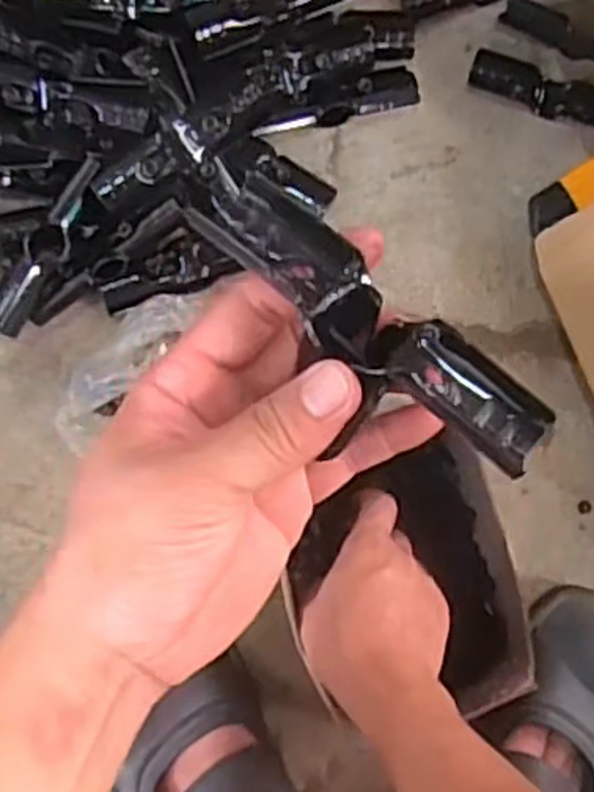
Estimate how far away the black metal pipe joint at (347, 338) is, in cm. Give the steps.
Edges: (189, 182), (524, 461)
Actual size ~ 14.5 cm
Size in the image = sqrt((524 - 189)**2 + (461 - 182)**2) = 436 px
Focal length ~ 910 px
Depth = focal length * actual size / size in the image = 910 * 14.5 / 436 = 30.3 cm
